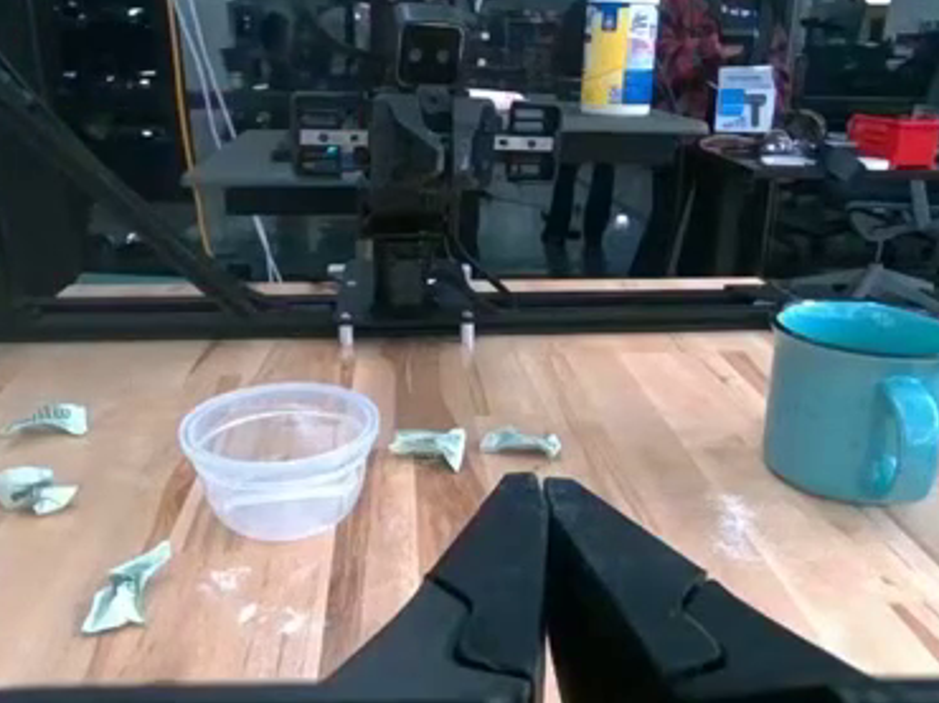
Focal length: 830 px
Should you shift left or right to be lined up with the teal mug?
right
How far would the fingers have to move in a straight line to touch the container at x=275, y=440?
approx. 41 centimetres
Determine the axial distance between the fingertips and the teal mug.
approx. 32 centimetres
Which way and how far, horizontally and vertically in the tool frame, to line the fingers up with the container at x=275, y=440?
13 centimetres to the left, 16 centimetres down
